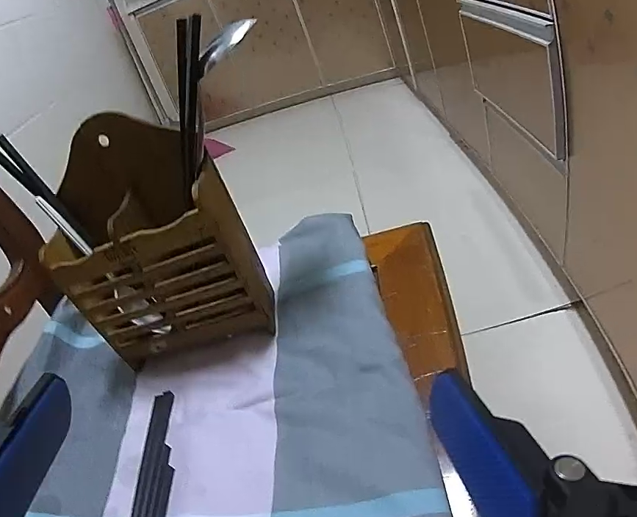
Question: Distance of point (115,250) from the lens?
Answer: 0.30m.

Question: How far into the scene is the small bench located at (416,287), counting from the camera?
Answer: 0.36m.

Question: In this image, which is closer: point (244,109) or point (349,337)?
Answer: Point (349,337).

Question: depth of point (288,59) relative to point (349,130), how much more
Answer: 0.30m.

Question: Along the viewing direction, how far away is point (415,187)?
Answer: 1.31m.

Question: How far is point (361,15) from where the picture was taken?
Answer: 1.96m.

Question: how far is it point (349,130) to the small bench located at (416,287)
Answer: 1.53m.

